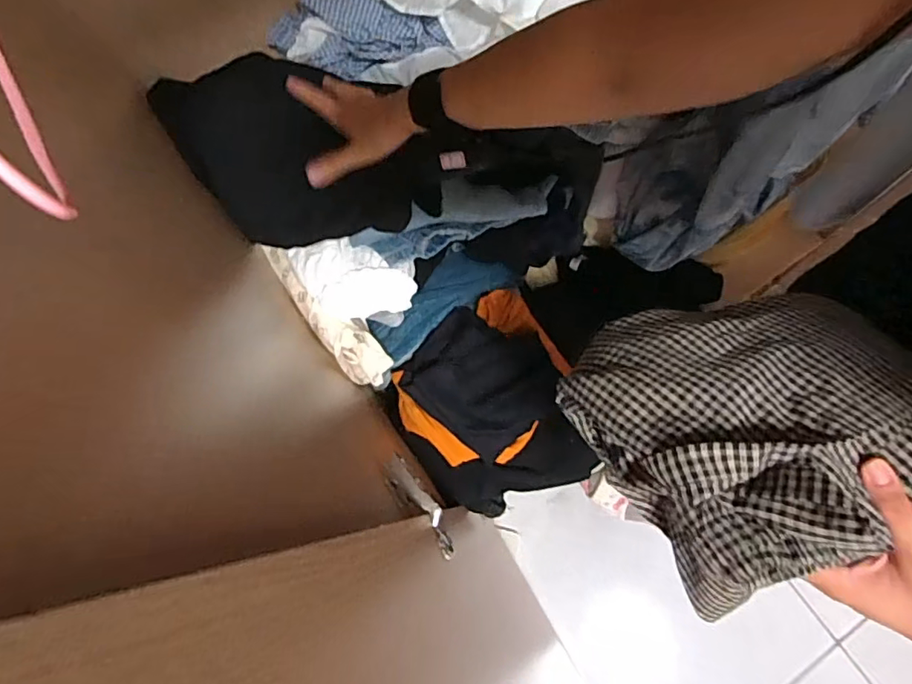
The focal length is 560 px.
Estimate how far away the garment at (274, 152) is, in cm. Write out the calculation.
Endpoints: (177, 151), (439, 151)
Actual size ≈ 29.8 cm
Size in the image = 439 - 177 = 262 px
Distance from the camera = focal length * actual size / size in the image = 560 * 29.8 / 262 = 63.7 cm
